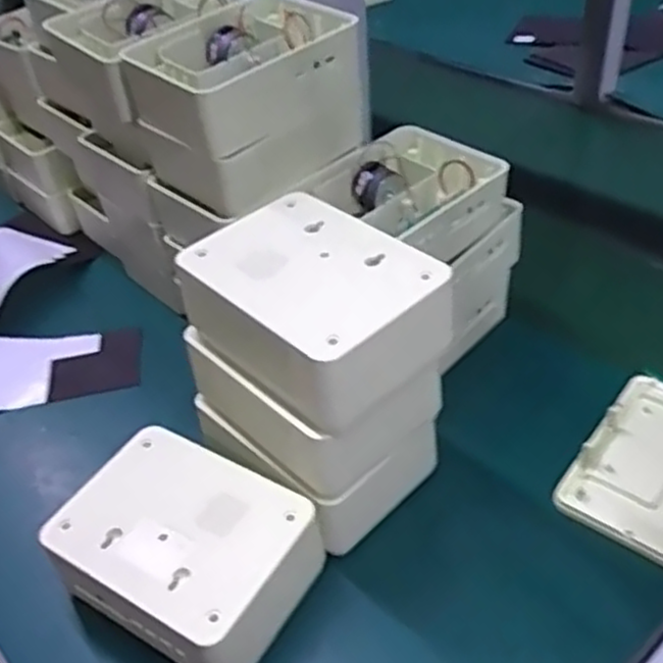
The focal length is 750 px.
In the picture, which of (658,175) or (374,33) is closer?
(658,175)

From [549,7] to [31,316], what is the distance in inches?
39.47

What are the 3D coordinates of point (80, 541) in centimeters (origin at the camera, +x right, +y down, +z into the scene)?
(-14.7, 12.2, 44.0)

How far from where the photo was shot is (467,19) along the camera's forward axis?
1.27 metres

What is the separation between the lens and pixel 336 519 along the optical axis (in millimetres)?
460

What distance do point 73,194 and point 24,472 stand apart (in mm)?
313

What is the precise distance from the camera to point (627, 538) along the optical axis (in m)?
0.46

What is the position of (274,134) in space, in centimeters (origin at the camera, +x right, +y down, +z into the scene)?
(-3.9, -13.6, 51.4)

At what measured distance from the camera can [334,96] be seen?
531 millimetres

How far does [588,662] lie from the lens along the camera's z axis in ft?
1.36

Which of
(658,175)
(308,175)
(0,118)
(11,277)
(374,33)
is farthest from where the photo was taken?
(374,33)

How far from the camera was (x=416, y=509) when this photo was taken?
49.9 centimetres

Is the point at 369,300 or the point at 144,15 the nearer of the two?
the point at 369,300

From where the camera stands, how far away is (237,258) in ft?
1.44

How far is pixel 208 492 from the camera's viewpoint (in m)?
0.45

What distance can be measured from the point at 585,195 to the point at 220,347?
67.6cm

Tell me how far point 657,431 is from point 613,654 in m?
0.16

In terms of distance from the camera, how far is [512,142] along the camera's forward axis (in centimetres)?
97.2

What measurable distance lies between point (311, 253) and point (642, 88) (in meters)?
0.69

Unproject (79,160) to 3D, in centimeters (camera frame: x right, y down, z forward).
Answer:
(-24.0, -16.2, 71.2)

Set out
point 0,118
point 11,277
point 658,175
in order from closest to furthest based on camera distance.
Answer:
point 11,277 < point 0,118 < point 658,175

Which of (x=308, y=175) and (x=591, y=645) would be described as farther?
(x=308, y=175)

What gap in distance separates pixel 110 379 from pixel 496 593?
35.0 centimetres
